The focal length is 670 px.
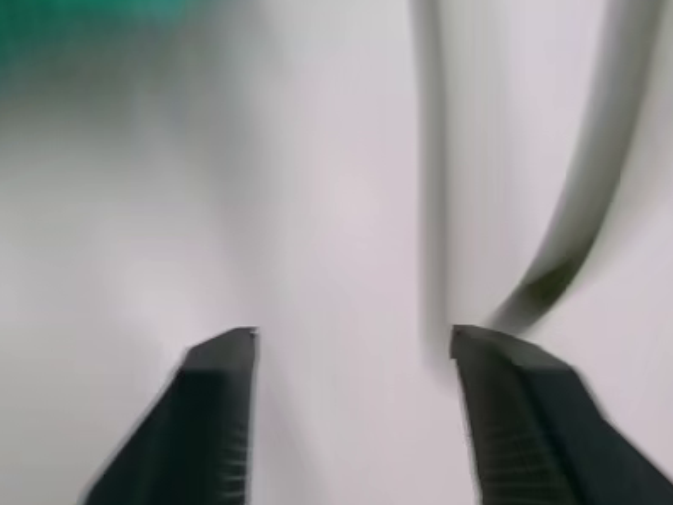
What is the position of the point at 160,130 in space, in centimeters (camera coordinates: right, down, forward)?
(-4.1, -2.9, 15.7)

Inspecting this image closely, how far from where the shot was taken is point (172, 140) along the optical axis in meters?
0.159

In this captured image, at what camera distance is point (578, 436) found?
69mm

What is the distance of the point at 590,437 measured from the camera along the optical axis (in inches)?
2.70

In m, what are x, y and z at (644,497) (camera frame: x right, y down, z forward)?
(0.029, 0.023, 0.064)

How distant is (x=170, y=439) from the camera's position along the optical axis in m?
0.068

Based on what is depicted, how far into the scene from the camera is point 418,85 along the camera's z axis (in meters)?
0.232

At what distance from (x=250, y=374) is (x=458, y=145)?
170 millimetres

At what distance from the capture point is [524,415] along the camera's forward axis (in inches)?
2.90

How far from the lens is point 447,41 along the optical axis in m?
0.247

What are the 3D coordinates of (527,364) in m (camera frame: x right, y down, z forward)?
(0.022, 0.013, 0.078)

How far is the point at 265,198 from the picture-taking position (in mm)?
176

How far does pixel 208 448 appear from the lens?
0.067 m
